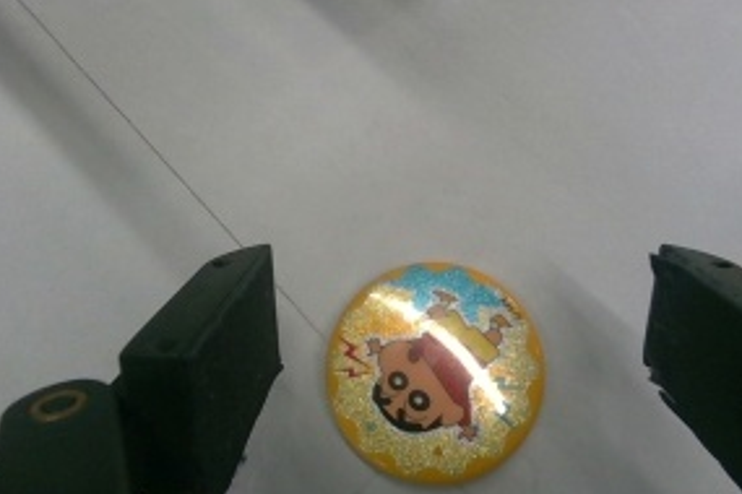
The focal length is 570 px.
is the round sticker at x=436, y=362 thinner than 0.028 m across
no
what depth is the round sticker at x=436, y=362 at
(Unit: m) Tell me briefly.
Roughly 0.111 m.
